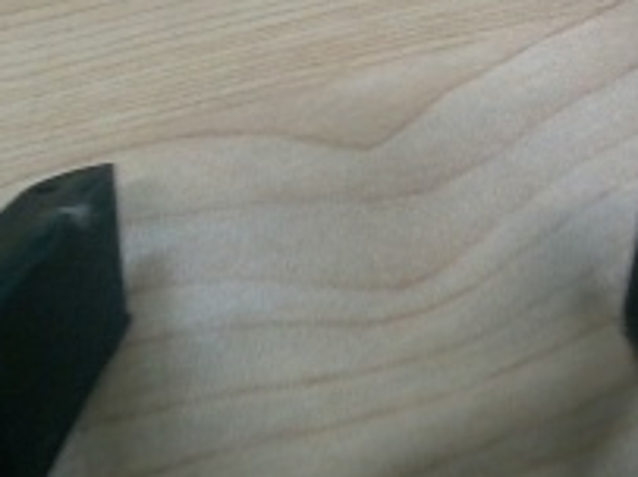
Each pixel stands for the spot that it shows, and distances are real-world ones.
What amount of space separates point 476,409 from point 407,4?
7.5cm

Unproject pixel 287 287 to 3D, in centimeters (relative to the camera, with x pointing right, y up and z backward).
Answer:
(-0.5, -0.7, -10.5)

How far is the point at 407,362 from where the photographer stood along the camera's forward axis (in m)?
0.10

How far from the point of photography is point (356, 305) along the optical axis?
0.10 m

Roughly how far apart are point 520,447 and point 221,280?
1.92 inches

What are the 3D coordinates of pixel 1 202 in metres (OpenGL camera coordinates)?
(-0.051, 0.006, -0.110)

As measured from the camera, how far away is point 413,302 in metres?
0.10

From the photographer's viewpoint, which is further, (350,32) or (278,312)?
(350,32)

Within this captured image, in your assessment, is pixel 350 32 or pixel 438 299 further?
pixel 350 32

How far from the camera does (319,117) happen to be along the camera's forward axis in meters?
0.12

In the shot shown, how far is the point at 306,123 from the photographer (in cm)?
11.6

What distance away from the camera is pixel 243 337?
0.333ft

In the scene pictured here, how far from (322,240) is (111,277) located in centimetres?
3.4

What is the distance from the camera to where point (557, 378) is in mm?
100

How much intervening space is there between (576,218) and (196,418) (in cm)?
6.6

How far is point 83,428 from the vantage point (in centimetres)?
9.6

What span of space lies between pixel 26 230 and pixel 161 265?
1.29 inches

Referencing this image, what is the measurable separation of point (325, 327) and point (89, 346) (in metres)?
0.04

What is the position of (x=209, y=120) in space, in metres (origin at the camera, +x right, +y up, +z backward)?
(-0.019, 0.020, -0.116)

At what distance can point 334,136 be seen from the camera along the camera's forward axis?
0.12 meters
